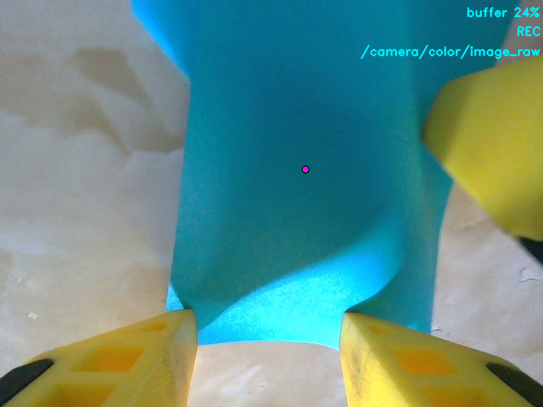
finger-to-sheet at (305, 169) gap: 5 centimetres.
